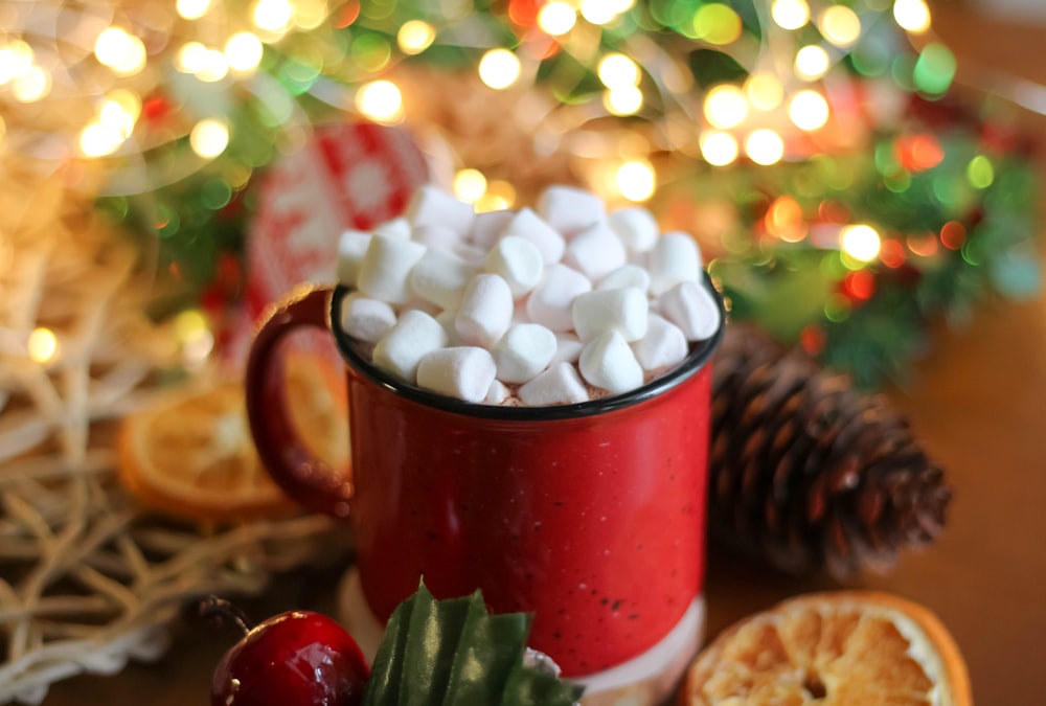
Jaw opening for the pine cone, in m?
0.053m
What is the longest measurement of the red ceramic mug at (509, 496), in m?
0.106m
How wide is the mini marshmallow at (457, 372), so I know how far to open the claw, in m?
0.011m
